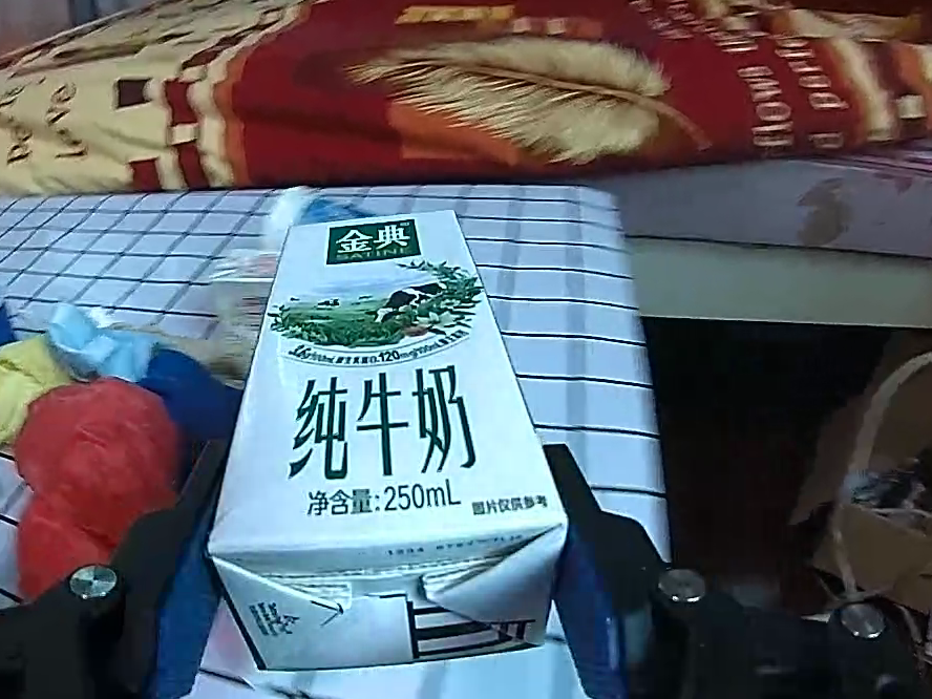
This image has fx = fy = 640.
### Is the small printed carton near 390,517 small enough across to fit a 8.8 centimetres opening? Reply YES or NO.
YES

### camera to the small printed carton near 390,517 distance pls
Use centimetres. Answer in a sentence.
The camera sees the small printed carton near 390,517 at a depth of 9.1 centimetres.

